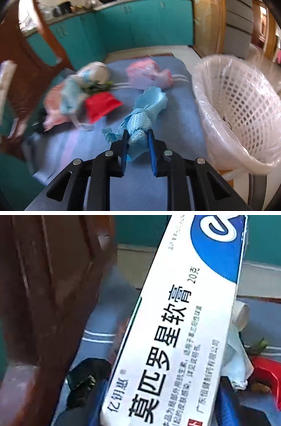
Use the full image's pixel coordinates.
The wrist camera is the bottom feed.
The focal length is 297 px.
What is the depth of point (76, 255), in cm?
29.6
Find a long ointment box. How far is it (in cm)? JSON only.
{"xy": [178, 324], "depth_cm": 11.8}
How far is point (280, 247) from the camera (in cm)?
164.8
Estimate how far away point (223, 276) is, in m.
0.135
